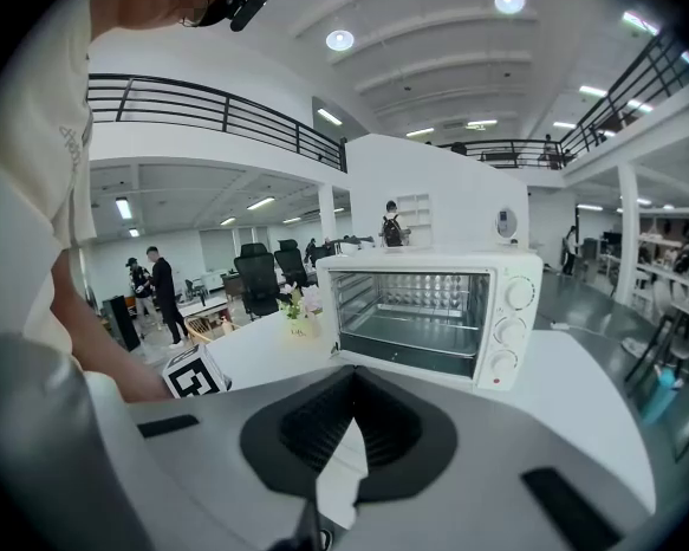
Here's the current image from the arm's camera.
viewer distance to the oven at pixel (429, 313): 0.48 meters
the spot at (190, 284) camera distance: 4.83 meters
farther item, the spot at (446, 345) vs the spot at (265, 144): The spot at (265, 144)
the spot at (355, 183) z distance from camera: 3.84 meters
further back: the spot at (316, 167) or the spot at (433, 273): The spot at (316, 167)
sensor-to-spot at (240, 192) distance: 3.36 meters
